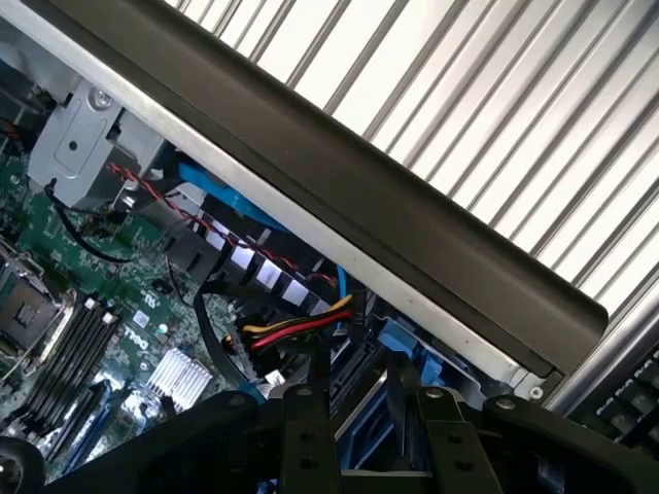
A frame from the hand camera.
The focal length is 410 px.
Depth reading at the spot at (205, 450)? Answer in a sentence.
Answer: It's roughly 3.5 inches from the lens.
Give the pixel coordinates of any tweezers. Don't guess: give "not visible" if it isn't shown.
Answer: not visible
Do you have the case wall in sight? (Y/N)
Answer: Y
